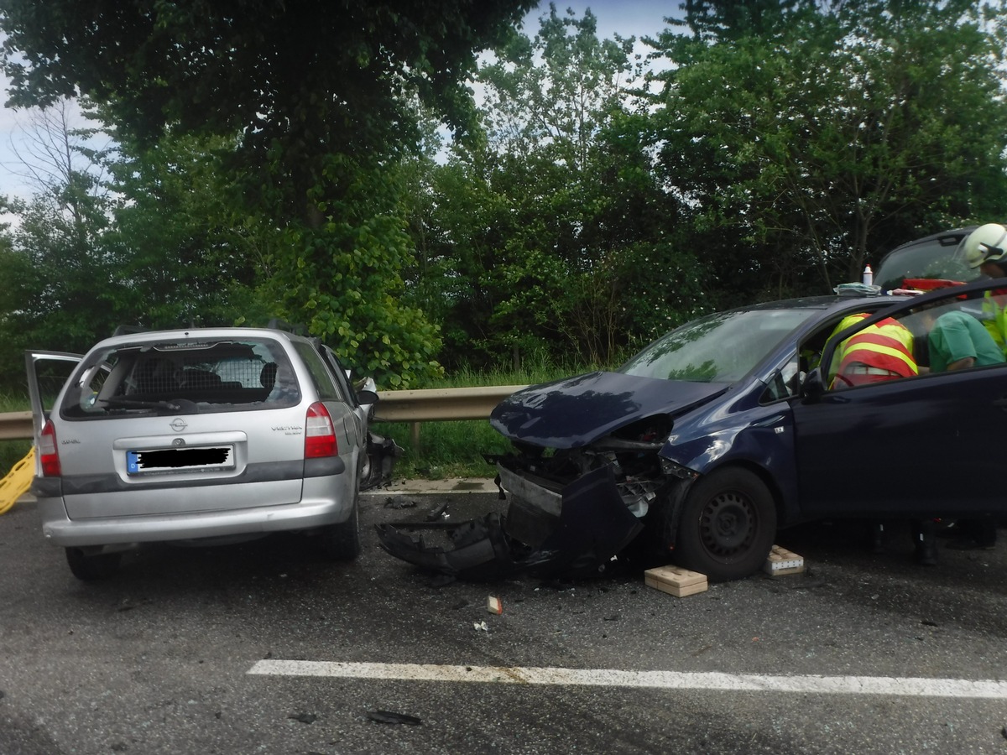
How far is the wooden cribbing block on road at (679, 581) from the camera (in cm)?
451.2
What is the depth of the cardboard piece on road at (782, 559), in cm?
477.3
